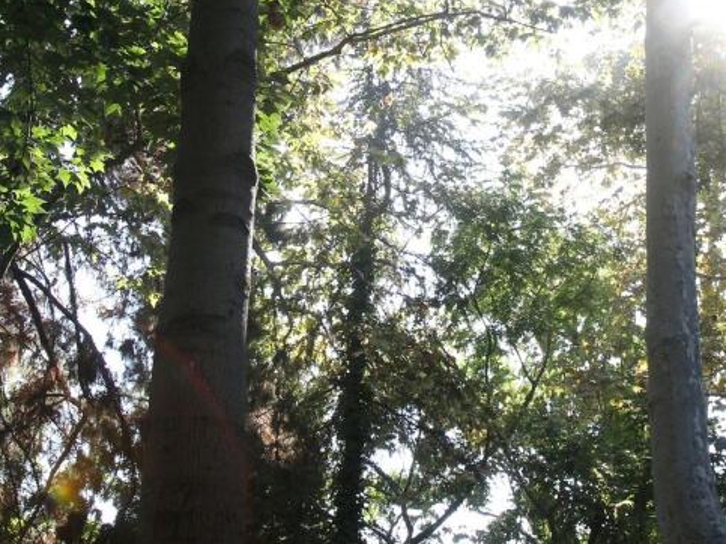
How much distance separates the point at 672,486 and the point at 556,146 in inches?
437

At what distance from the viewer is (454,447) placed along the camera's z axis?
15.2m

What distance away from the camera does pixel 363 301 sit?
15208 mm

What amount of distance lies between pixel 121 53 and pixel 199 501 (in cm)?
481

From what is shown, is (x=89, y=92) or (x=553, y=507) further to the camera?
(x=553, y=507)

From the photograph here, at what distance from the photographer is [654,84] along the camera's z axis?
8.45 metres

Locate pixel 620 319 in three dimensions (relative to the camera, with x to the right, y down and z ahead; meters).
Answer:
(4.17, 0.76, 16.77)

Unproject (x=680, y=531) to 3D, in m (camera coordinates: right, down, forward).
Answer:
(2.18, 1.76, 7.18)

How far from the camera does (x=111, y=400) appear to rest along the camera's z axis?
43.3ft

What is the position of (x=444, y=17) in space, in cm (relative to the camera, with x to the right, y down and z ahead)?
(84, -264, 1063)

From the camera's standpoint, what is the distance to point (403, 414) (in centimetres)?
1515

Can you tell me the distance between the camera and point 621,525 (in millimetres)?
13237

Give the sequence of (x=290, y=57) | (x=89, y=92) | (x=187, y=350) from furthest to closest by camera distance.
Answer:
(x=290, y=57)
(x=89, y=92)
(x=187, y=350)

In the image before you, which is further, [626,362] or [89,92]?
[626,362]

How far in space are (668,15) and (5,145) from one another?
5.36 m

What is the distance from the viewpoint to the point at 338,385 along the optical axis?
49.7ft

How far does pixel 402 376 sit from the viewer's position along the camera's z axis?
14.9 m

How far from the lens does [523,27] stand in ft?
35.6

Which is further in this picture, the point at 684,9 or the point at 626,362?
the point at 626,362

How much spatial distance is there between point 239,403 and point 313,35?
8057 mm

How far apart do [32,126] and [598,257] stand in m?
10.5

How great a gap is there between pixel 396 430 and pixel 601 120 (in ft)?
17.2

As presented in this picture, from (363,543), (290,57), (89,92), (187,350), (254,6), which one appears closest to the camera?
(187,350)
